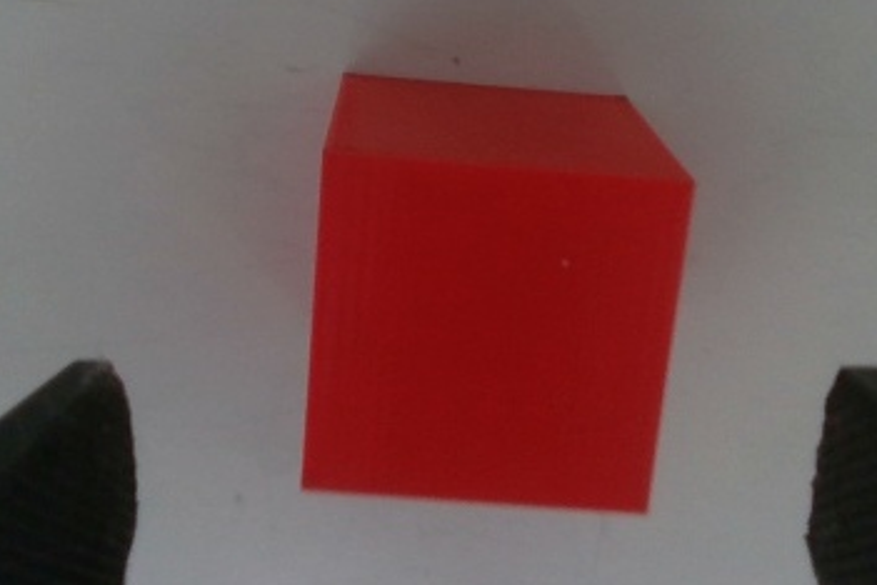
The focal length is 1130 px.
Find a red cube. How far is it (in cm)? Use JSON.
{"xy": [498, 291], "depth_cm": 14.7}
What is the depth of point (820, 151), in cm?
19.7
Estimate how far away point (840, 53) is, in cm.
19.2
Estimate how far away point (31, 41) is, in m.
0.188
